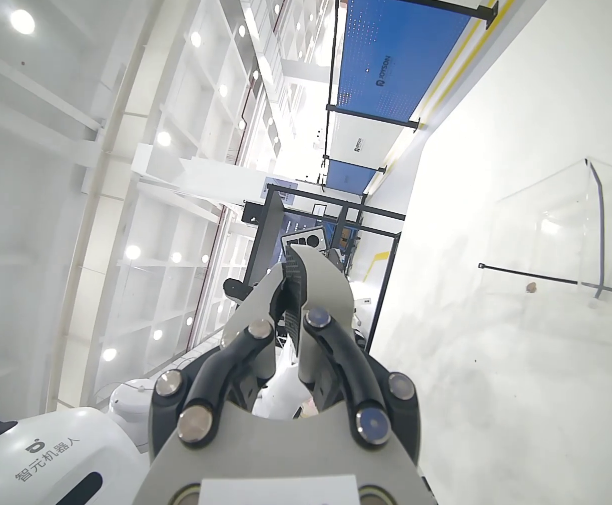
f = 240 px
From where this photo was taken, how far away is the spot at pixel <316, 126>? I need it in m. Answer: approximately 5.165 m
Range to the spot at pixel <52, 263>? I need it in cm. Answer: approximately 230.8 cm
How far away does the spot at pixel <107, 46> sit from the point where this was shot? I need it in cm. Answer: approximately 235.0 cm
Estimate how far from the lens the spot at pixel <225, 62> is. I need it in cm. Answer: approximately 402.4 cm
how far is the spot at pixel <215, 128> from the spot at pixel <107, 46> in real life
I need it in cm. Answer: approximately 186.1 cm
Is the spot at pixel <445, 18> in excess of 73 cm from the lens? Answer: yes
